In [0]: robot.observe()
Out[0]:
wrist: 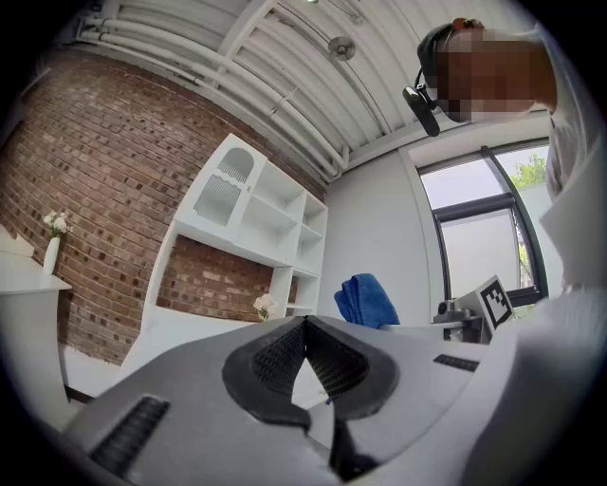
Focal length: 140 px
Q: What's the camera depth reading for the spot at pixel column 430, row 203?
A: approx. 1.231 metres
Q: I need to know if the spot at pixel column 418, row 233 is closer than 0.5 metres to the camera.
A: no
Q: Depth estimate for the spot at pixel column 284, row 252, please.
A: approx. 1.041 metres
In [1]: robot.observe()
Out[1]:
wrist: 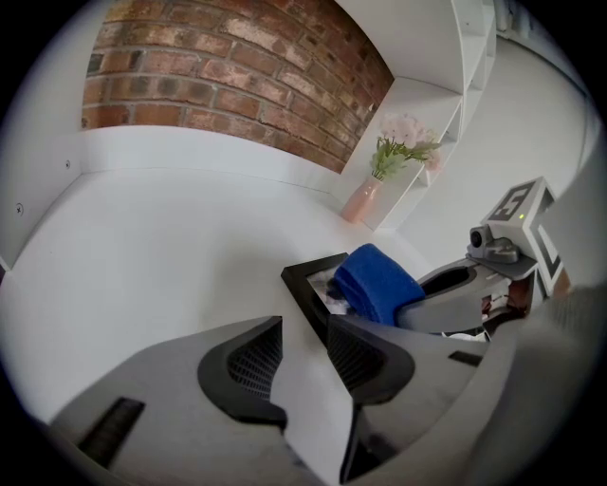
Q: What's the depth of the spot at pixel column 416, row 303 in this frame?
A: approx. 0.100 metres
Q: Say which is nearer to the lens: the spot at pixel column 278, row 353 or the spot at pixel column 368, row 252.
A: the spot at pixel column 278, row 353
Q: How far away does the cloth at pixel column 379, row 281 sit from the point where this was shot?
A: approx. 0.117 metres
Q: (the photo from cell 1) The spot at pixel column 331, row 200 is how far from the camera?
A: approx. 0.460 metres
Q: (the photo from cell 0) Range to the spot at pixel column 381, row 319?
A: approx. 0.146 metres
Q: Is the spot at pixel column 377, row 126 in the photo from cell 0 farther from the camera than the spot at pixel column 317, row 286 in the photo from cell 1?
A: yes
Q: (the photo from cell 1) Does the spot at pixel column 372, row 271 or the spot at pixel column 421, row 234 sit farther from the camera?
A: the spot at pixel column 421, row 234
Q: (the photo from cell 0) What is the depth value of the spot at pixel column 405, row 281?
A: approx. 0.929 metres
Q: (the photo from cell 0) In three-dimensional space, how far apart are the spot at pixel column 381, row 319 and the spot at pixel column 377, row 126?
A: approx. 2.077 metres
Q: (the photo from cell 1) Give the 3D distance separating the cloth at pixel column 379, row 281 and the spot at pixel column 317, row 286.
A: approx. 0.061 metres
